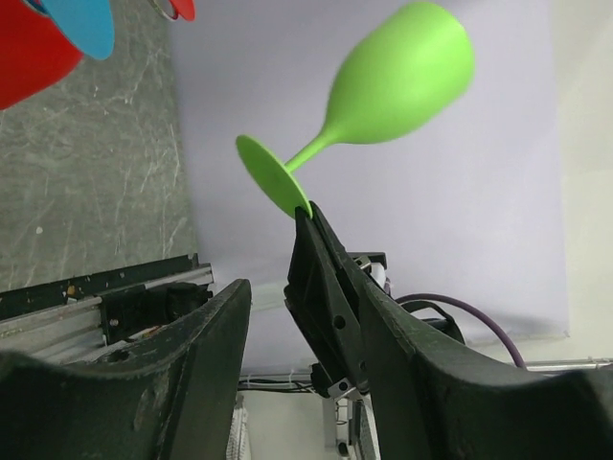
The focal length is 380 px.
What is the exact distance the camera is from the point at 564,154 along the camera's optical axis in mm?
826

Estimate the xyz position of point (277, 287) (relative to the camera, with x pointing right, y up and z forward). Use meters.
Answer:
(-0.048, -0.092, 0.638)

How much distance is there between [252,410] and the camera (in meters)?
1.015

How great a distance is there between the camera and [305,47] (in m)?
0.886

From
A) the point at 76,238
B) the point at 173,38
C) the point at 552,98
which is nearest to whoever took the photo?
the point at 76,238

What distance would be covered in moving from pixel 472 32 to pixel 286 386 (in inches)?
35.77

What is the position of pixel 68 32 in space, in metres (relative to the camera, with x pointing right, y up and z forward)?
(-0.102, 0.086, 0.159)

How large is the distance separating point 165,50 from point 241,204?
41.2cm

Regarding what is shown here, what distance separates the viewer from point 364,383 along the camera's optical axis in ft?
0.803

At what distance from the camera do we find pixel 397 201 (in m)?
0.880

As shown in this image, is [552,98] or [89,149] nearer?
[89,149]

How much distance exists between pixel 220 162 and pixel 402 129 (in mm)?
733

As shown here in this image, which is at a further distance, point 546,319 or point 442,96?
point 546,319

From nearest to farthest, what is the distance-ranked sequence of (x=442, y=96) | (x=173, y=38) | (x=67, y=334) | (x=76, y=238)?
(x=442, y=96) → (x=67, y=334) → (x=76, y=238) → (x=173, y=38)

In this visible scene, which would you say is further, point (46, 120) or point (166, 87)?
point (166, 87)

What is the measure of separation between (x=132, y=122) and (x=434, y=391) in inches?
31.41

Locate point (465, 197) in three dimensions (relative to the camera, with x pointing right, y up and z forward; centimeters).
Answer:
(36.6, 7.9, 85.5)

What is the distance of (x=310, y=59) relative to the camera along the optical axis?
0.884m

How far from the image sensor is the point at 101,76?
0.661 m

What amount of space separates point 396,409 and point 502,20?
0.967m

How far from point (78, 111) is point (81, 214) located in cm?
16.8

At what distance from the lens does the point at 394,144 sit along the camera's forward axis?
0.869 meters

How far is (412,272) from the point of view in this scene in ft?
2.925
